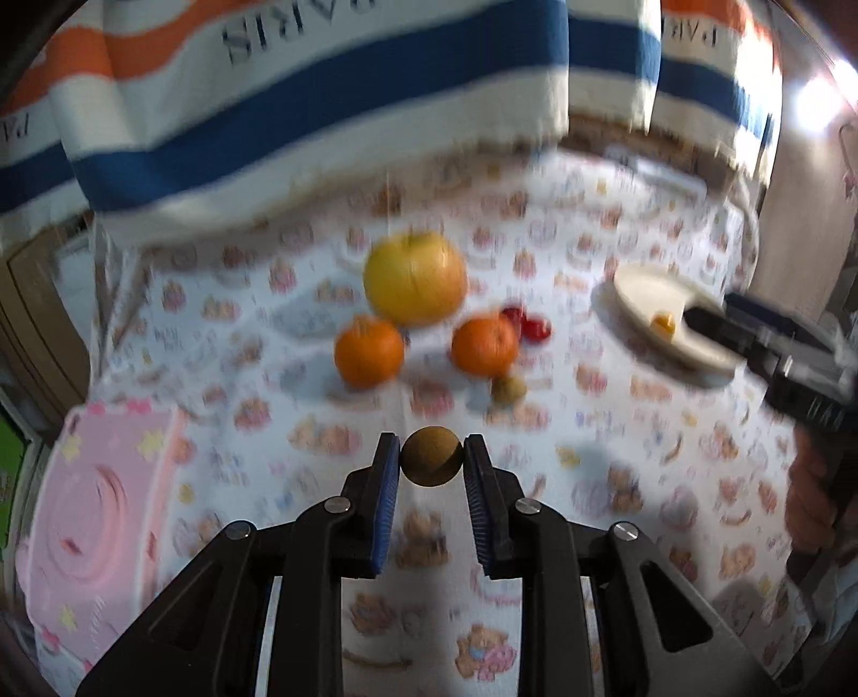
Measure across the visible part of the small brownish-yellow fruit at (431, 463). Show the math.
Actual size ≈ 2.3 cm
Edges: (431, 426), (431, 487)
Size in pixels = 487 − 426 = 61 px
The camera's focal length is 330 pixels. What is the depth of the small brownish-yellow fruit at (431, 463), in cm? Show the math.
Distance from the camera = focal length × actual size / size in pixels = 330 × 2.3 / 61 = 12.4 cm
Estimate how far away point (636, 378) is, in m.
0.247
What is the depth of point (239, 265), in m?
0.288
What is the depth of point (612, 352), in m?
0.272
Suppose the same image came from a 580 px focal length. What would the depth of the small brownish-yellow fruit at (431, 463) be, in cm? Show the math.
Distance from the camera = focal length × actual size / size in pixels = 580 × 2.3 / 61 = 21.9 cm
